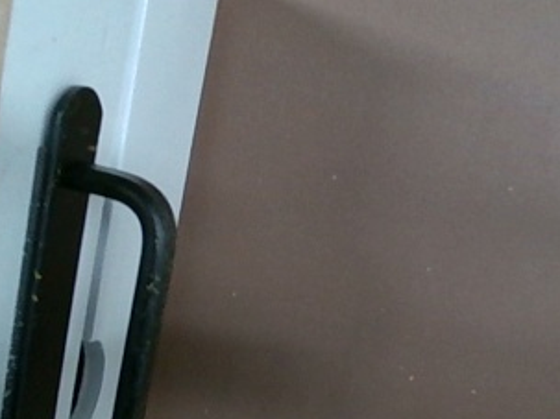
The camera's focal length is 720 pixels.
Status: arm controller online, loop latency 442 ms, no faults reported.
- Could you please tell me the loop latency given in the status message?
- 442 ms
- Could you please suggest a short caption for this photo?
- Black handle on a pale frame
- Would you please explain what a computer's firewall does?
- It monitors network traffic and blocks connections that its rules don't allow.
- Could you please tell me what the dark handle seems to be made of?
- Probably painted metal
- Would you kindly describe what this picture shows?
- A worn black handle is fixed to a pale, whitish frame on the left, beside a plain brown surface with a few light specks.
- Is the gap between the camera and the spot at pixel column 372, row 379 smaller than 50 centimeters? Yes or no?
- Yes
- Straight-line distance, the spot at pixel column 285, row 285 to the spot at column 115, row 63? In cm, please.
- 16.3 centimeters
